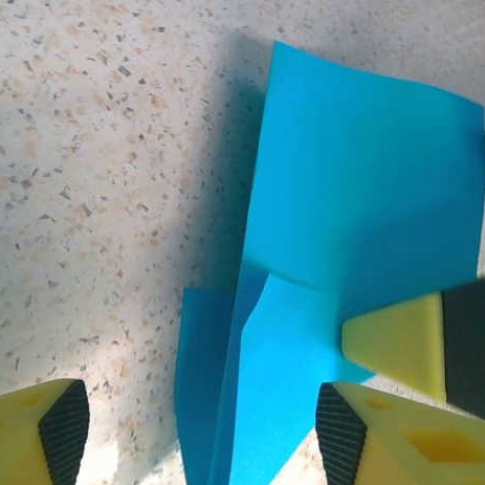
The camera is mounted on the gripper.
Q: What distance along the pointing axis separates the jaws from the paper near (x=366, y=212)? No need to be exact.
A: The paper near (x=366, y=212): 4 in.
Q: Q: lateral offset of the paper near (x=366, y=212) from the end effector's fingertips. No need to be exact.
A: It's 3 in right.
